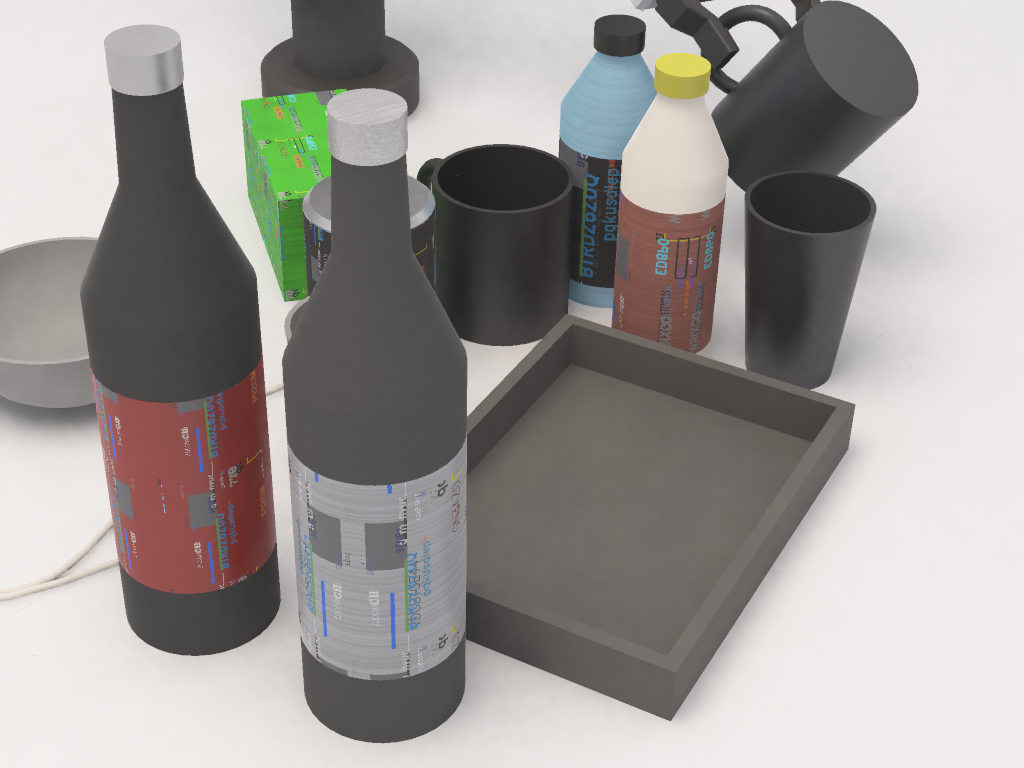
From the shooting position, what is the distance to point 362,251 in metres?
0.685

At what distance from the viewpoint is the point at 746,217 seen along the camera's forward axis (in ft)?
3.265

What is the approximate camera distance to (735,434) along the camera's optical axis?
1.000 meters

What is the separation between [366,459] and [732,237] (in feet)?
1.719

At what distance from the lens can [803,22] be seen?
3.425ft

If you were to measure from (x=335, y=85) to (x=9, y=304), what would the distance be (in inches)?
12.80

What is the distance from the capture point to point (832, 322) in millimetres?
1012

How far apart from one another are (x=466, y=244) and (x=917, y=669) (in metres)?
0.359

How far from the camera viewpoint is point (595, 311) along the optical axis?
1.105 m

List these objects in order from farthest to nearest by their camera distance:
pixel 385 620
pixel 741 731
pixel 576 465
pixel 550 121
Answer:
1. pixel 550 121
2. pixel 576 465
3. pixel 741 731
4. pixel 385 620

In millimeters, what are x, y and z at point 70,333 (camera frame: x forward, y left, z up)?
(1063, 263, 30)

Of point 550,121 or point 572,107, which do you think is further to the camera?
point 550,121

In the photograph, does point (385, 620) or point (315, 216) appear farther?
point (315, 216)

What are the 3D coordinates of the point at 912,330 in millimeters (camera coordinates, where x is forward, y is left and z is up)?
(1094, -246, 33)

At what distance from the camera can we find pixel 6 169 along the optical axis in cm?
123.6

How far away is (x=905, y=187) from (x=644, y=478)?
0.389 meters

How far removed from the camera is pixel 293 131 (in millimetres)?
1134
